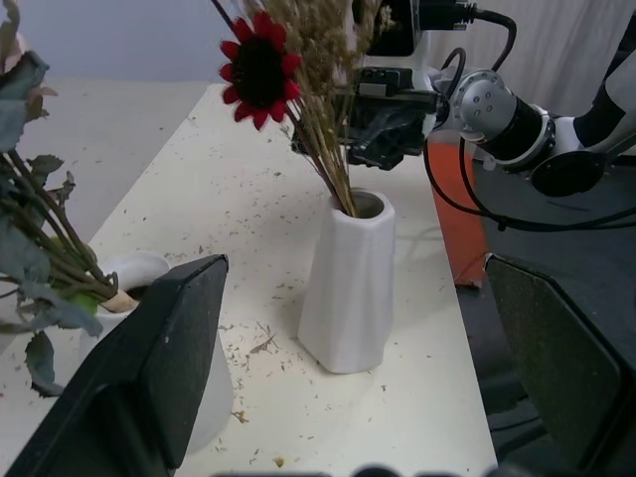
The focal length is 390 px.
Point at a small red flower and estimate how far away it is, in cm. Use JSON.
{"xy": [259, 72], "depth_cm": 16.5}
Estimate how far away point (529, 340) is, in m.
0.082
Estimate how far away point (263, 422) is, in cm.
27.8
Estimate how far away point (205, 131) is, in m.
0.615
